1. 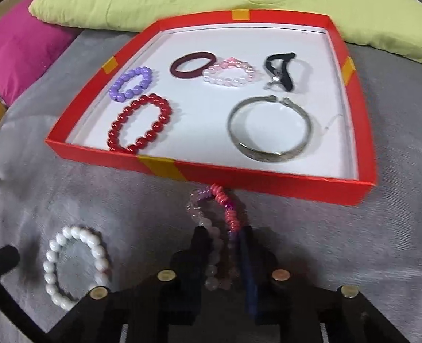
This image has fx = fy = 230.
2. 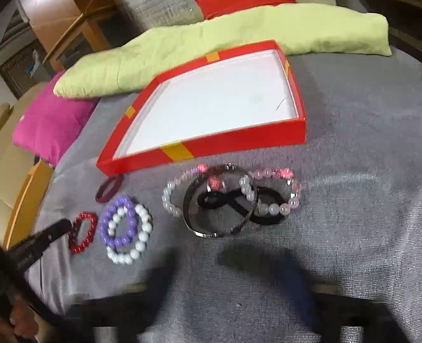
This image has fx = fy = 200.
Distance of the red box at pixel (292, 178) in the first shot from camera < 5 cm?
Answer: no
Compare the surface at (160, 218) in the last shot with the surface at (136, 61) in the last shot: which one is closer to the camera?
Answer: the surface at (160, 218) in the last shot
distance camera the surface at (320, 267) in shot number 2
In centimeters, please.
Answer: around 9.9 cm
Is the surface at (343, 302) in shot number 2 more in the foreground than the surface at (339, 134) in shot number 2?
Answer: yes
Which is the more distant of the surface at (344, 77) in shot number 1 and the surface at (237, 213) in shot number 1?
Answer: the surface at (344, 77) in shot number 1
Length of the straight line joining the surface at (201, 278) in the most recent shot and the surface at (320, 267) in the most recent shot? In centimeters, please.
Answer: around 8.3 cm
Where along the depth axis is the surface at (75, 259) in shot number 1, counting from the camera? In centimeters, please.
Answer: around 13.1 cm
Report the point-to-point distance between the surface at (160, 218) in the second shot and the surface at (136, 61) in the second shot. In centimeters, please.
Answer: around 39.6 cm
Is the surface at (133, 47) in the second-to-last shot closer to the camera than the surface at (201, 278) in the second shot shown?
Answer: no
